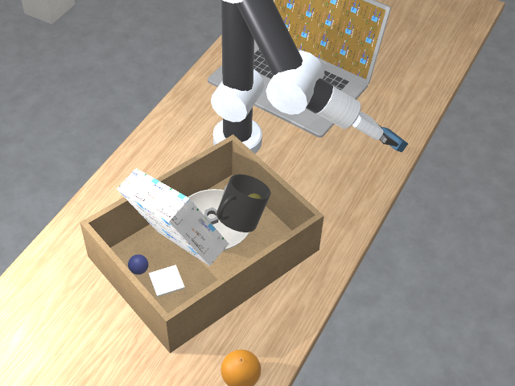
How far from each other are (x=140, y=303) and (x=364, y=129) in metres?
0.576

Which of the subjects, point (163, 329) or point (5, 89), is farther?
point (5, 89)

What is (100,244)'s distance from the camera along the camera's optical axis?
158.4 cm

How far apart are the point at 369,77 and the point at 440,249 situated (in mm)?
815

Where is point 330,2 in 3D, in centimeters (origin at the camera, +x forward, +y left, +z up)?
(202.3, -18.5, 48.4)

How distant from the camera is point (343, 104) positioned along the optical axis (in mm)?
1635

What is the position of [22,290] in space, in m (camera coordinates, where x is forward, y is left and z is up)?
(1.652, 0.487, -0.203)

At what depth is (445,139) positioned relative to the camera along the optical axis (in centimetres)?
296.1

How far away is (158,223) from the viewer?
161.1 cm

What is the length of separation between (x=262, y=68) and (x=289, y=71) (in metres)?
0.523

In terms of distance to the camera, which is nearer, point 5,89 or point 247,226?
point 247,226

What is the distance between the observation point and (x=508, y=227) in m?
2.698

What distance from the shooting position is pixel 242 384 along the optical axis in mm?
1477

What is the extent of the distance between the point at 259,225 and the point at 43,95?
62.87 inches

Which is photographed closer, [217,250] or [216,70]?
[217,250]

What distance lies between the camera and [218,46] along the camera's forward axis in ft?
7.125

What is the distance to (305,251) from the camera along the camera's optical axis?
169.3 cm
